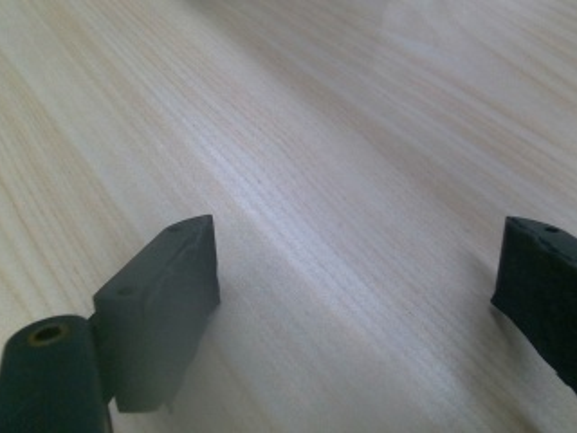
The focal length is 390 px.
> hey which is further back, the spot at (206,175) or the spot at (359,284)
a: the spot at (206,175) b: the spot at (359,284)
a
> Could you estimate how far the spot at (166,130) is from the camera?
a: 27.6 cm b: 13.5 cm
b
> Estimate depth: the spot at (166,98).
a: 26.7 cm b: 14.3 cm
b
> distance the spot at (206,175) and the spot at (101,33)
a: 8.7 cm b: 4.4 cm
a
> Tell me how far into the scene the spot at (195,226) sits, measured from the camera.
a: 4.4 cm b: 8.5 cm c: 16.3 cm
b
> Estimate the camera's range to the spot at (101,33).
a: 5.5 cm b: 16.3 cm c: 9.5 cm
b
> camera to the spot at (478,340) distance pls
a: 9.6 cm b: 4.8 cm c: 2.4 cm
a
> What's the length of the vector from the spot at (359,284) to the spot at (166,130)?
a: 2.9 cm b: 8.2 cm c: 4.9 cm d: 13.7 cm
b
